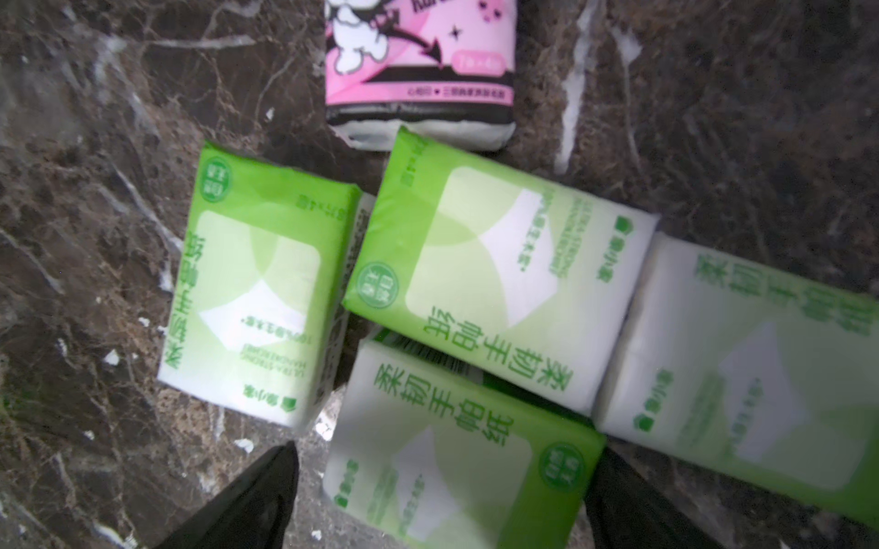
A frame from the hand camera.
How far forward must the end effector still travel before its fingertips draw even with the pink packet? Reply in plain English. Depth-wise, along the approach, the pink packet lies in front of the fingers by 3.3 cm.
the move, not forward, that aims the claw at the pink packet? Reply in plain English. Pointing the fingers straight at the pink packet calls for a shift of 0.6 cm to the left and 9.8 cm up.
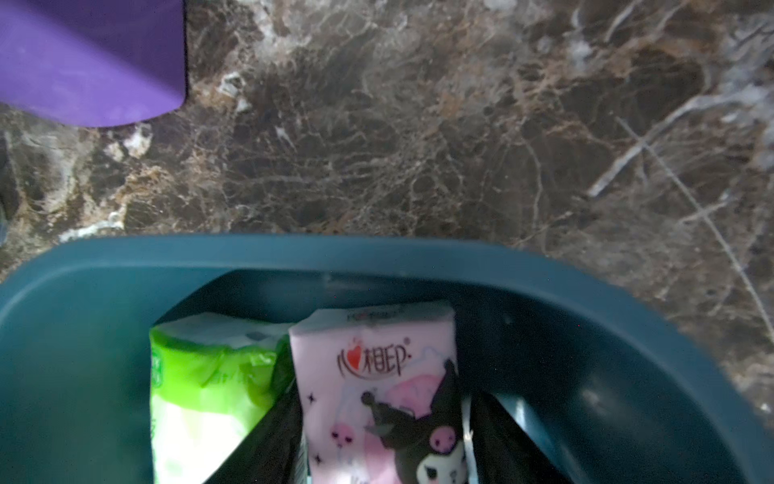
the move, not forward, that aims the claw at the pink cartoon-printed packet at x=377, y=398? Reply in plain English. Pointing the fingers straight at the pink cartoon-printed packet at x=377, y=398 calls for a shift of 0.2 cm to the left and 2.2 cm up.
